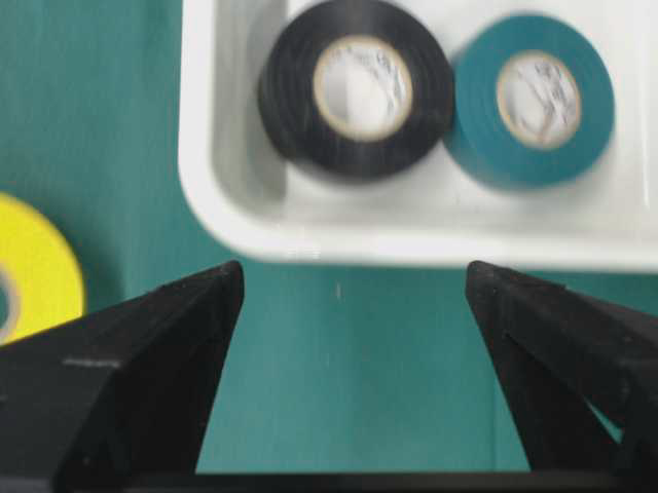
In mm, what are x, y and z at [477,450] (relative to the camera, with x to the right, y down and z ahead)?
(61, 77, 266)

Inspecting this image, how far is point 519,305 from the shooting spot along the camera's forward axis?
12.1 cm

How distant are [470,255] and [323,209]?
6.1 cm

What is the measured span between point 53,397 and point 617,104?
0.923 feet

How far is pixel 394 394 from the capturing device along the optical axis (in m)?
0.258

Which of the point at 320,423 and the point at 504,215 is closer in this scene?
the point at 320,423

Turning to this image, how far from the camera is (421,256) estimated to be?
8.59 inches

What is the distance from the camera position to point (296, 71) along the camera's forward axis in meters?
0.234

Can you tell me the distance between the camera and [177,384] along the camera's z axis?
126 millimetres

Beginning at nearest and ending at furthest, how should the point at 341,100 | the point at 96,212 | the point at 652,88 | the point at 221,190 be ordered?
1. the point at 221,190
2. the point at 96,212
3. the point at 341,100
4. the point at 652,88

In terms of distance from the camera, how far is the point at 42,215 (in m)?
0.229

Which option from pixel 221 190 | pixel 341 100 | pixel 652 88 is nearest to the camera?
pixel 221 190

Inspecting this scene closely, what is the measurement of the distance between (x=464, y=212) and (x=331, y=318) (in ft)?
0.230

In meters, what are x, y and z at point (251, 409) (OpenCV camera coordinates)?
(-0.027, 0.056, 0.243)

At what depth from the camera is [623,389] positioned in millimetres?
86

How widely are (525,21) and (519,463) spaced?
0.176 meters

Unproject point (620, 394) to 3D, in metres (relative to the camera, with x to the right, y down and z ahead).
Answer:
(0.038, 0.018, 0.086)

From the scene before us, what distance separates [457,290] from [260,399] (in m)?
0.089

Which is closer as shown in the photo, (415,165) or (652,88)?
(415,165)

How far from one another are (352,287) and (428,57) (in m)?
0.091

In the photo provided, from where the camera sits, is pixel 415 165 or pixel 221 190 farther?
pixel 415 165

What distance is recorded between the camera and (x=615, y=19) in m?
0.297

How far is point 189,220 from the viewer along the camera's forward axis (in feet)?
0.796
